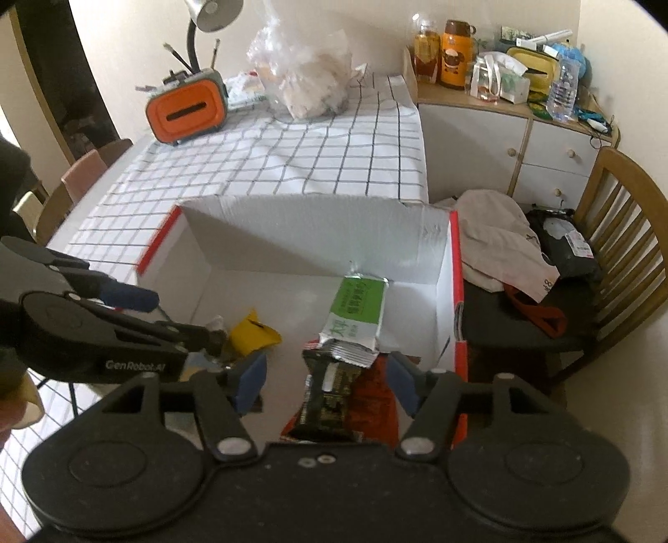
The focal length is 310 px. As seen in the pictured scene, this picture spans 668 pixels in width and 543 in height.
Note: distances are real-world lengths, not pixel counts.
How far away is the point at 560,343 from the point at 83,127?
424.7cm

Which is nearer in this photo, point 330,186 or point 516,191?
point 330,186

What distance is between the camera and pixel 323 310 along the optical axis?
12.82 inches

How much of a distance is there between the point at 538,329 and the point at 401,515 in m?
0.720

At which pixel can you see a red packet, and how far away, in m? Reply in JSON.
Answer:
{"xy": [373, 405], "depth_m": 0.223}

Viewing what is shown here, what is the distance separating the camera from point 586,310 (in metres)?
0.583

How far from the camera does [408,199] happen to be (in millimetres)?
422

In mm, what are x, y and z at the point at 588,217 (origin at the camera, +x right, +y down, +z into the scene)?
(759, -193, 654)

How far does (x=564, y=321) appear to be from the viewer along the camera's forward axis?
0.564 meters

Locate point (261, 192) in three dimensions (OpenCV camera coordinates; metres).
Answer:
(-0.106, -0.145, 0.472)

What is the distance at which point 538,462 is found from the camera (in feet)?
0.143

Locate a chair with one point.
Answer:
(617, 251)

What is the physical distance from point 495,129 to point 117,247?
2.790 ft

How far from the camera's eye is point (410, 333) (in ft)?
0.976

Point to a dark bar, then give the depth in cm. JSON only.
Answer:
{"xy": [328, 396], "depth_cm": 21.0}

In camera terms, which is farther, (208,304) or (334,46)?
(334,46)

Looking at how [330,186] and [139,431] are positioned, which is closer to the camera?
[139,431]

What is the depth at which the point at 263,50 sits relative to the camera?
46.9cm

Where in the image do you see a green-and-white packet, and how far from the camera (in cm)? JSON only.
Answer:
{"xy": [357, 313], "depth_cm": 26.5}

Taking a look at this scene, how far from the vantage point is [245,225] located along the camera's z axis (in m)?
0.313

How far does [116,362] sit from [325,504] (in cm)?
10.5
